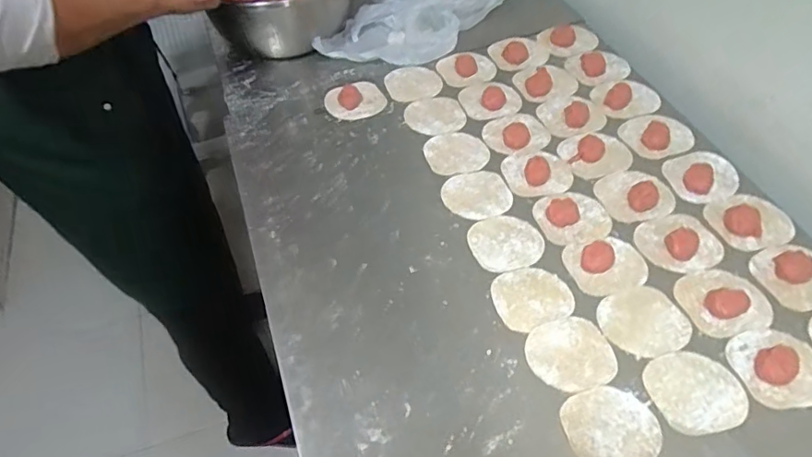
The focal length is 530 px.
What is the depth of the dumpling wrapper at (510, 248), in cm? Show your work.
Endpoints: (467, 244), (544, 244)
True span ≈ 9.2 cm
Apparent span = 544 - 467 = 77 px
Distance = focal length × true span / apparent span = 530 × 9.2 / 77 = 63.3 cm
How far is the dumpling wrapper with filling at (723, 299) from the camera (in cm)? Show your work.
Endpoints: (678, 304), (771, 304)
True span ≈ 9.8 cm
Apparent span = 771 - 678 = 93 px
Distance = focal length × true span / apparent span = 530 × 9.8 / 93 = 55.8 cm
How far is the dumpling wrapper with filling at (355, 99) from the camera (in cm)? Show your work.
Endpoints: (324, 108), (385, 95)
True span ≈ 9.3 cm
Apparent span = √((385 - 324)² + (108 - 95)²) = 62 px
Distance = focal length × true span / apparent span = 530 × 9.3 / 62 = 79.5 cm
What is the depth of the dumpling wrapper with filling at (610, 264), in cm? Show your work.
Endpoints: (564, 267), (648, 267)
True span ≈ 9.4 cm
Apparent span = 648 - 564 = 84 px
Distance = focal length × true span / apparent span = 530 × 9.4 / 84 = 59.3 cm
